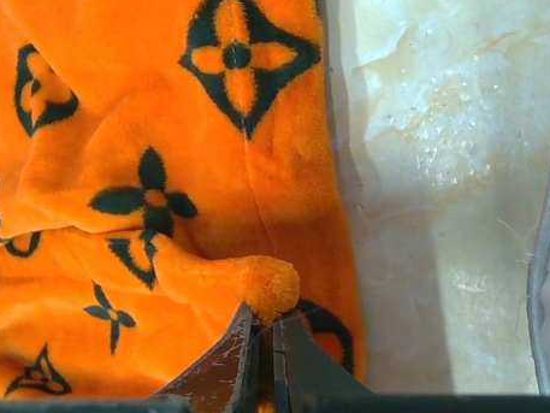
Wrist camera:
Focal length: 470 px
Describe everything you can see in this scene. A plush orange fabric with dark flower and diamond motifs covers the left side of my view, and a raised fold of it is at the tips of my dark gripper jaws. To the right is a shiny, pale surface with a marbled look. A thin grey edge of something runs along the far right.
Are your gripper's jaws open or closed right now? Closed, or nearly so
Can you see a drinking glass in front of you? No
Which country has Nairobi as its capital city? Kenya
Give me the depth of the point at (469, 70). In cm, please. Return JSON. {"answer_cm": 16.8}
